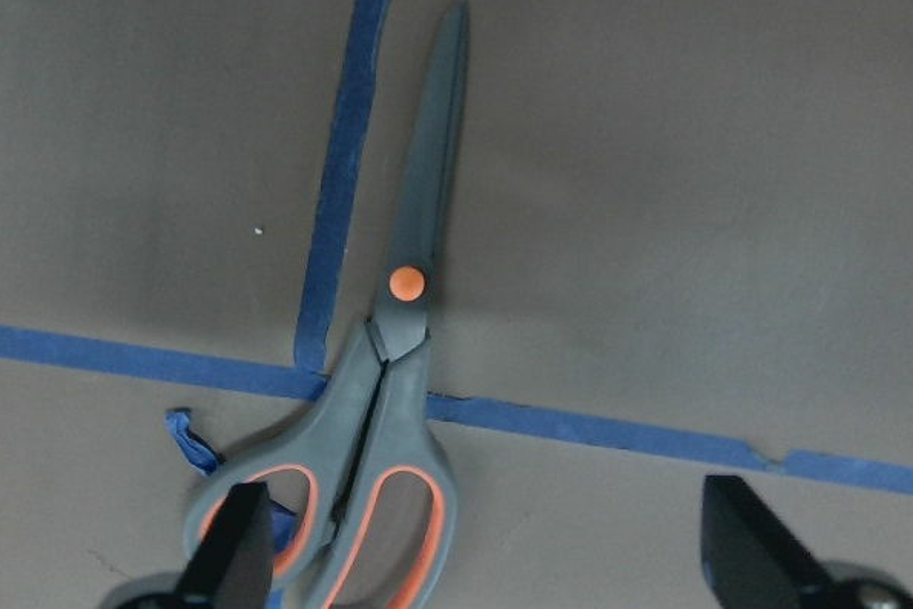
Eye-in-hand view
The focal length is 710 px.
[request] Is the gripper more to the left than the scissors is? Reply YES or NO.
[reply] NO
[request] If the gripper moves 4 centimetres in the direction it points, is it still short of the scissors, or not? Reply YES or NO.
[reply] YES
